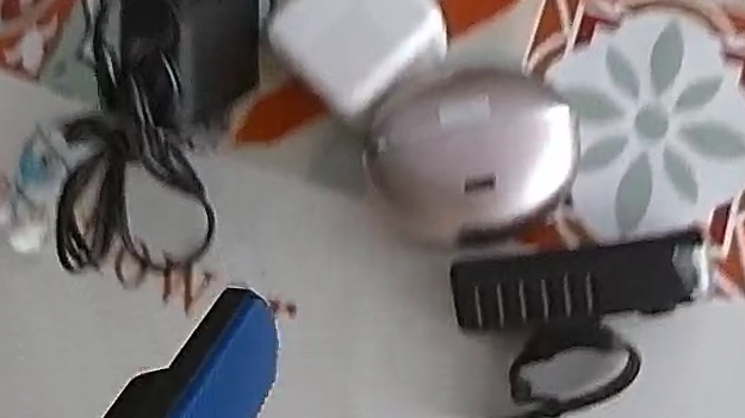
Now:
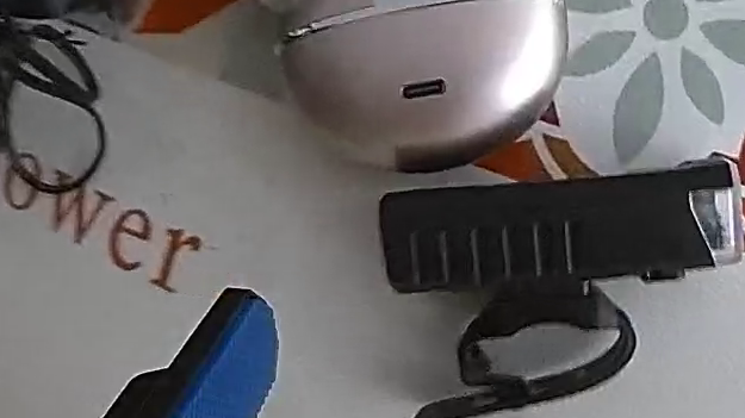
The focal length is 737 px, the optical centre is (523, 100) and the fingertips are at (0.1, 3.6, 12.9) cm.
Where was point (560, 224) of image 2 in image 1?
[583, 275]
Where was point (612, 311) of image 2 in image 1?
[621, 341]
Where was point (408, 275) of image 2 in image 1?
[473, 319]
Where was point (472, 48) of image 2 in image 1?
[513, 153]
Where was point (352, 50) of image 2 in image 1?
[424, 158]
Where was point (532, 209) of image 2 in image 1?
[562, 265]
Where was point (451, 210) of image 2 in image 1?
[504, 268]
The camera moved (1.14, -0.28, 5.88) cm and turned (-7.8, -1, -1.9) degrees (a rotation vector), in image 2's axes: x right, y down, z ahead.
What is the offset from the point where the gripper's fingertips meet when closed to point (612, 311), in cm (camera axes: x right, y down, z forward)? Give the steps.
Same point in image 1: (621, 341)
Lens distortion: small
With the camera's turn undone = (621, 341) rotated by (7.8, 1, 1.9) degrees = (624, 238)
Shift in y = 238 - 311 = -73 px
Pixels from centre = 238 - 100 = 138 px
Depth = (focal length * move down - pixels from centre * move ahead) / shift = (737 * (-0.28) - 138 * 5.88) / (-73) = (-206.36 - 811.44) / (-73) = -1017.8 / (-73) = 13.9 cm
Right of the camera = (x - centre x) * depth / focal length = (612 - 523) * 13.9 / 737 = 1.7 cm
Down from the camera = (y - centre y) * depth / focal length = (311 - 100) * 13.9 / 737 = 4.0 cm
Offset = (right, down, depth) - fingertips = (1.7, 4.0, 13.9) - (0.1, 3.6, 12.9) = (1.6, 0.4, 1.0) cm
If I closed now, would that point be between the fingertips? maybe
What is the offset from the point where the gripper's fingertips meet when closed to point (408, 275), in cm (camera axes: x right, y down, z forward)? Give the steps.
Same point in image 1: (473, 319)
Lens distortion: small
With the camera's turn undone = (473, 319) rotated by (7.8, 1, 1.9) degrees = (482, 212)
Shift in x = 482 - 408 = 74 px
Pixels from centre = 482 - 523 = -41 px
Depth = (focal length * move right - pixels from centre * move ahead) / shift = (737 * 1.14 - (-41) * 5.88) / 74 = (840.18 - (-241.08)) / 74 = 1081.26 / 74 = 14.6 cm
Right of the camera = (x - centre x) * depth / focal length = (408 - 523) * 14.6 / 737 = -2.3 cm
Down from the camera = (y - centre y) * depth / focal length = (275 - 100) * 14.6 / 737 = 3.5 cm
Offset = (right, down, depth) - fingertips = (-2.3, 3.5, 14.6) - (0.1, 3.6, 12.9) = (-2.4, -0.1, 1.7) cm
If I closed now, would that point be between the fingertips? no
